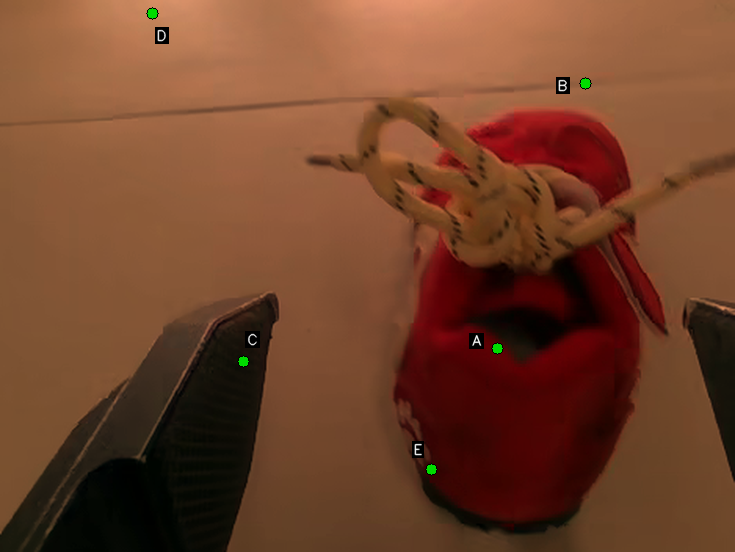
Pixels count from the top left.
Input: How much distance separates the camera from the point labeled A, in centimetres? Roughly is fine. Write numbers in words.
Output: eleven centimetres
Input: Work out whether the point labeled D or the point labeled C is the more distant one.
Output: the point labeled D
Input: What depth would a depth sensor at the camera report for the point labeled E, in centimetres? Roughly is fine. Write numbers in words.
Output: thirteen centimetres
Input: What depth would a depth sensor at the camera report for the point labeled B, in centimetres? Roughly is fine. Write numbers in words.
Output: thirty centimetres
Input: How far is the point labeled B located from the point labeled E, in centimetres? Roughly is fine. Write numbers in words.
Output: twenty-four centimetres
